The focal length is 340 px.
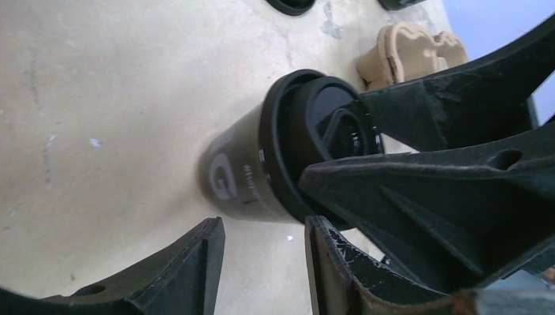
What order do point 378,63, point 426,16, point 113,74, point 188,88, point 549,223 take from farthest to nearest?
point 426,16 → point 378,63 → point 188,88 → point 113,74 → point 549,223

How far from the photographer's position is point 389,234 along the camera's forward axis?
0.14m

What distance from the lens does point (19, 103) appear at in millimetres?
179

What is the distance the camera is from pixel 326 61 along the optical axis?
35.5 cm

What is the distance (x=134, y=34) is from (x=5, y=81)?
0.08 meters

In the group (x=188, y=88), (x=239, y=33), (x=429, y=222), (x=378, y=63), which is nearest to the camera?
(x=429, y=222)

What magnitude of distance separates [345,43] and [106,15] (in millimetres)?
253

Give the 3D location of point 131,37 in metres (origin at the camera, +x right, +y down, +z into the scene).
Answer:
(-0.096, -0.078, 0.224)

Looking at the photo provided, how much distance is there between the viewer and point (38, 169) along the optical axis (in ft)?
0.59

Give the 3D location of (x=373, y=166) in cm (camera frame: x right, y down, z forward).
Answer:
(3.7, 0.3, 13.0)

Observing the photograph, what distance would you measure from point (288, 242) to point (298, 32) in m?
0.20

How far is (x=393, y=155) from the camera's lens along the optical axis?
13.2cm

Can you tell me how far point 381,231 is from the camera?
0.14 meters

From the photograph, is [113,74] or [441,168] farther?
[113,74]

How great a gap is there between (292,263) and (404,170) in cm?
18.7

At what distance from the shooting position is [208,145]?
0.816 ft

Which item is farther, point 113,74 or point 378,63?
point 378,63

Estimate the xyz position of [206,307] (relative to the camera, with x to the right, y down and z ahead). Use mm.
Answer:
(-24, 50, 111)

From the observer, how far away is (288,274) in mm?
280

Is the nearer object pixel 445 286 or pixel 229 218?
pixel 445 286

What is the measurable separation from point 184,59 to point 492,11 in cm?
59.0

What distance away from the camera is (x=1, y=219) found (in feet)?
0.55

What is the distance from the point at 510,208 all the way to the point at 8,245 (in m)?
0.22
